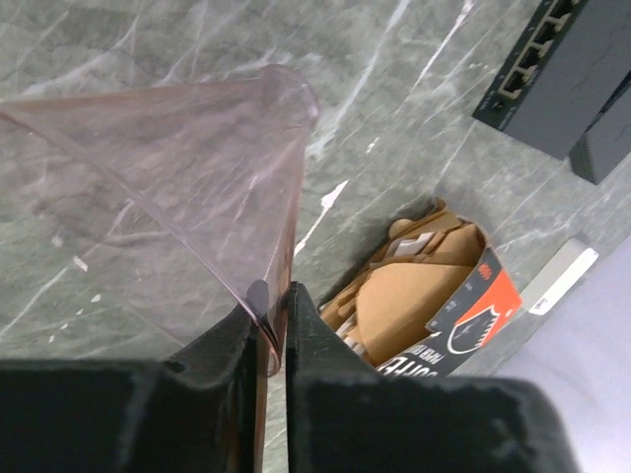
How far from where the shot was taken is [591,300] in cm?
71.8

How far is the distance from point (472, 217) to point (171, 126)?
26.8 cm

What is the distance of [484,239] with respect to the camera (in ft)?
0.964

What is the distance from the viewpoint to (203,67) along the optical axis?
0.167 metres

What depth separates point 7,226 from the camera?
161 millimetres

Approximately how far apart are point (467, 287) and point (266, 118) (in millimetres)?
181

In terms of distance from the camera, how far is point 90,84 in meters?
0.148

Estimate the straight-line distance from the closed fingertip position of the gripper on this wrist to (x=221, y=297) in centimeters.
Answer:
11.2

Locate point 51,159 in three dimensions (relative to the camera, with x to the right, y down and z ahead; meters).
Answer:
(-0.099, -0.029, 0.155)

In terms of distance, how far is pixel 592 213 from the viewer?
1.676 feet

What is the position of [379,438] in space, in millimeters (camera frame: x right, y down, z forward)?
(5, 15, 31)

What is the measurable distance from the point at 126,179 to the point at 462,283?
21.3 cm

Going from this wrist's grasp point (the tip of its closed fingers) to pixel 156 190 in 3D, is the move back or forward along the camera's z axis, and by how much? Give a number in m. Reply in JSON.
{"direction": "forward", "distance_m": 0.036}

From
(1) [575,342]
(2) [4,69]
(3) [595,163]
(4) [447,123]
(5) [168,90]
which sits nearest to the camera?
(2) [4,69]

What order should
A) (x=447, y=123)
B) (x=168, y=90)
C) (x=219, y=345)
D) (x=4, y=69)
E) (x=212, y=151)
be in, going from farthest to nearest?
(x=447, y=123), (x=212, y=151), (x=168, y=90), (x=4, y=69), (x=219, y=345)

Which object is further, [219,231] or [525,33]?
[525,33]

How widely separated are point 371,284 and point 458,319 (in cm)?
8.8

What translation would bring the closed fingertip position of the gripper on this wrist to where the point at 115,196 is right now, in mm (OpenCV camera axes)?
(-73, -35, 28)

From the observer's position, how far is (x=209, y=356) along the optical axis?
0.265 feet

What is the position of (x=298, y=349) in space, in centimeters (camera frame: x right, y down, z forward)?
(-0.4, 2.3, 8.5)

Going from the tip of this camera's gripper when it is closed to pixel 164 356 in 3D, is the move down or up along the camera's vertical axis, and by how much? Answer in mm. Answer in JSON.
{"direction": "down", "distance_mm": 54}

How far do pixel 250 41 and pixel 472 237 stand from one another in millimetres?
204

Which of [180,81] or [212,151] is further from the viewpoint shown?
[212,151]

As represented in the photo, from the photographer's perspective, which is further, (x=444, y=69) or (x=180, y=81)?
(x=444, y=69)

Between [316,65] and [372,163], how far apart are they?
0.247ft

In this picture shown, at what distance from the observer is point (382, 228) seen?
0.976 feet

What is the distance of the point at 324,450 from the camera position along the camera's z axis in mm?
30
